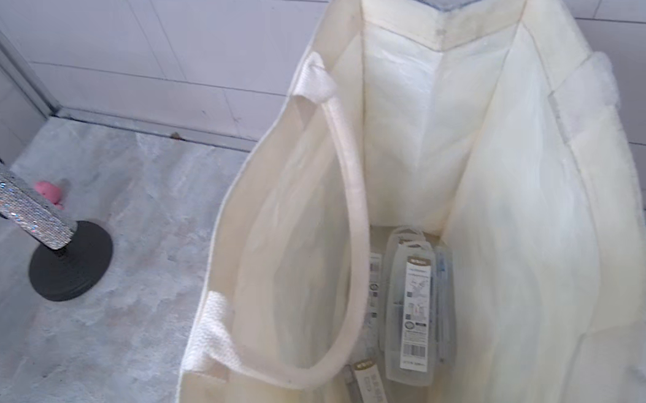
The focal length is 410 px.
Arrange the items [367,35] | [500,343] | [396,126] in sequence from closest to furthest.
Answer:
[500,343]
[367,35]
[396,126]

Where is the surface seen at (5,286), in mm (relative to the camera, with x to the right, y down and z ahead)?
(-449, 115, 577)

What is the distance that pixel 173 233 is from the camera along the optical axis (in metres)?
0.585

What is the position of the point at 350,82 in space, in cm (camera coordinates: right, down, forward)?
(2.1, -8.0, 32.3)

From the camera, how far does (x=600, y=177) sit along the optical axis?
0.695 feet

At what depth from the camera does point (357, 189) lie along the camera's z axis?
304mm

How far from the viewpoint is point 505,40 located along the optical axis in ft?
0.991

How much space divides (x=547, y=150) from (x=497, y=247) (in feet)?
0.241

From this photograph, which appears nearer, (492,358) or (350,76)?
(492,358)

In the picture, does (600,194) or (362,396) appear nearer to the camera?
(600,194)

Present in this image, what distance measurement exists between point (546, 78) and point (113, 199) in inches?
23.53

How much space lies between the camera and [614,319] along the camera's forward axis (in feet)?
0.578

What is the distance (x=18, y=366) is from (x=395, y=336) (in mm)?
473

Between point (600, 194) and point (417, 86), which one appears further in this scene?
point (417, 86)

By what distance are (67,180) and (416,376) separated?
619 mm

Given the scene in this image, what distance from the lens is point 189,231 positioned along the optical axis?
0.582 metres

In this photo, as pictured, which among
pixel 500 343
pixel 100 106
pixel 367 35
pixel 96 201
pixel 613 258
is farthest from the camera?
pixel 100 106

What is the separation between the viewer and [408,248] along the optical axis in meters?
0.424

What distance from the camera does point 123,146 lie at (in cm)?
70.6

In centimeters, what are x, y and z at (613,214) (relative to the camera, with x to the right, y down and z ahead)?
(14.2, 0.7, 20.1)

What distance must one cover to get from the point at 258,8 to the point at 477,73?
0.950 ft

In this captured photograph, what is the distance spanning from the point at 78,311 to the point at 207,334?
448mm

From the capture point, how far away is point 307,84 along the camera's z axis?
0.844 feet
